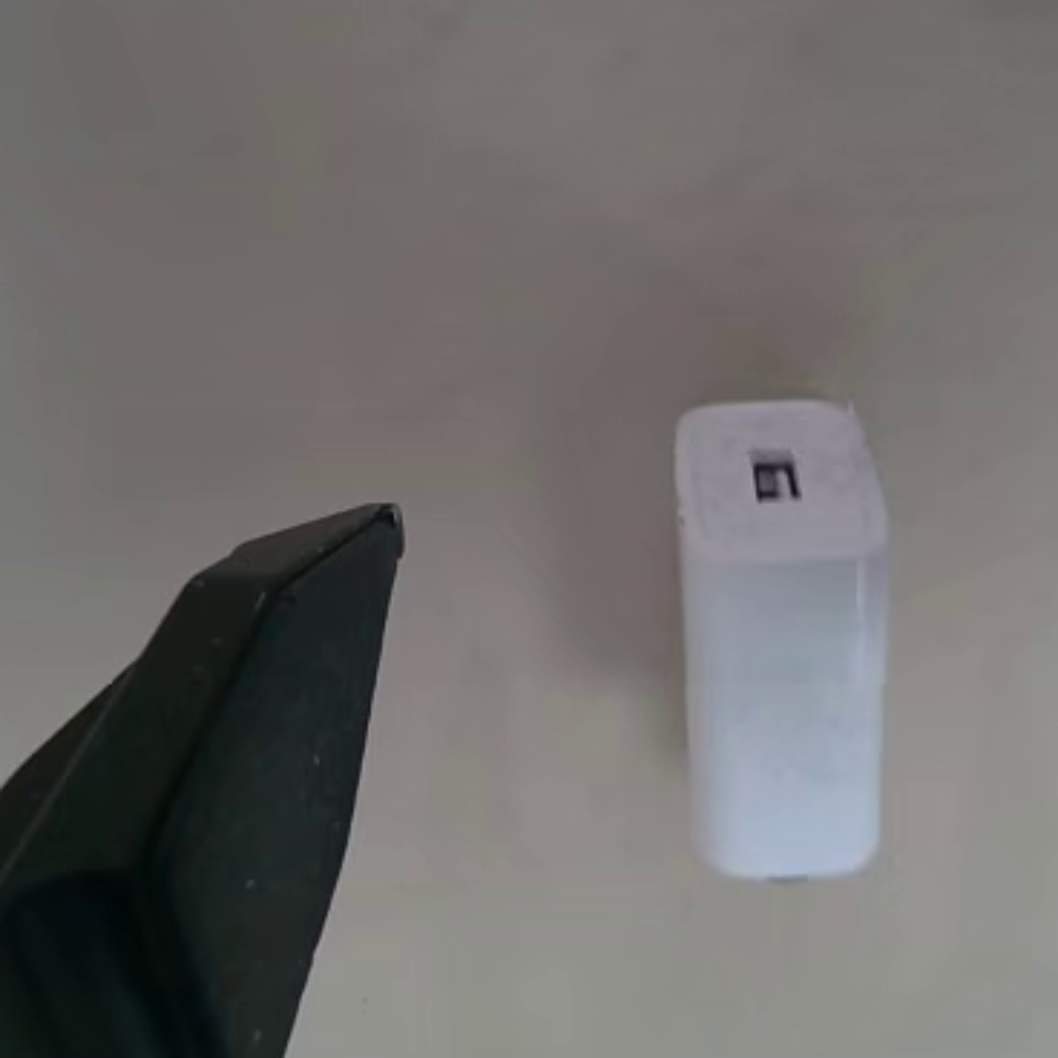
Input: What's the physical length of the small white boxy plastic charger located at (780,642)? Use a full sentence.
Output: The longest visible dimension of the small white boxy plastic charger located at (780,642) is 2.2 inches.
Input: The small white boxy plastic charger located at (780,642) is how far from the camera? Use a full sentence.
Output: From where the picture was taken, the small white boxy plastic charger located at (780,642) is about 4.6 inches away.
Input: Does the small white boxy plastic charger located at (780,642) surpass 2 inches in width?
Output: no
